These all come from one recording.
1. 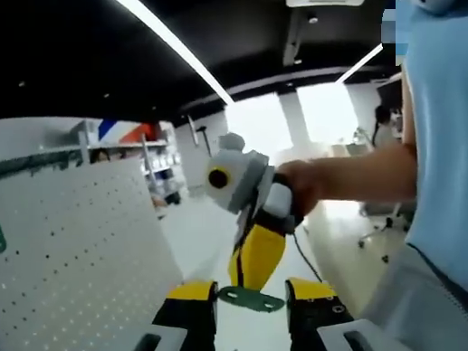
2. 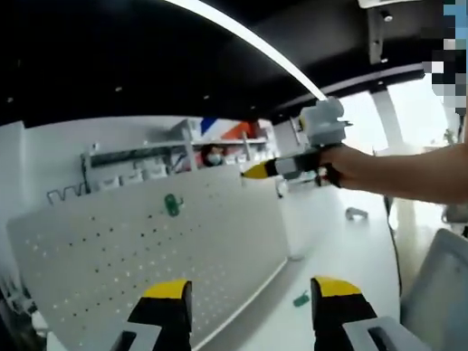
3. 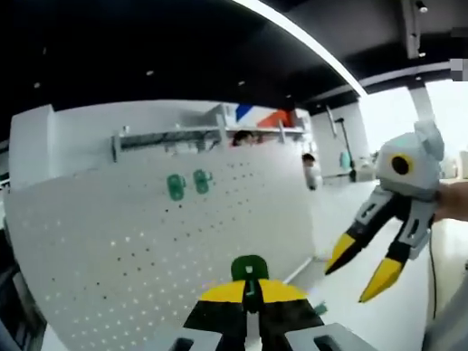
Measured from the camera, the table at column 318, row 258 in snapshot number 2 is 0.555 m away.
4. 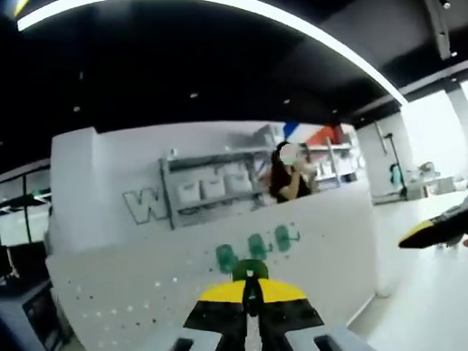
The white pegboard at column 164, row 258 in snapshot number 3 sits 0.283 m from the camera.
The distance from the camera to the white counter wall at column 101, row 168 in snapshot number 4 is 2.226 m.
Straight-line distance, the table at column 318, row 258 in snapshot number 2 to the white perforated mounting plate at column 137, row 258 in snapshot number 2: 0.545 m.
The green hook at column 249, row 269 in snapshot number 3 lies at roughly 0.118 m from the camera.
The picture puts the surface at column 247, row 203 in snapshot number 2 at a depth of 0.527 m.
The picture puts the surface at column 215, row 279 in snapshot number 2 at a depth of 0.384 m.
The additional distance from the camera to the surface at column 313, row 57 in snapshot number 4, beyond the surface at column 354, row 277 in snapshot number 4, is 1.891 m.
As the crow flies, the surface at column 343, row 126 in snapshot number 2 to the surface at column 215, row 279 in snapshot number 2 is 0.395 m.
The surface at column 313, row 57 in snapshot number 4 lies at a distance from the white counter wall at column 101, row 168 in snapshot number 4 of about 3.385 m.
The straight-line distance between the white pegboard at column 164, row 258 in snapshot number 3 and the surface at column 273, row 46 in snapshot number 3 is 3.090 m.
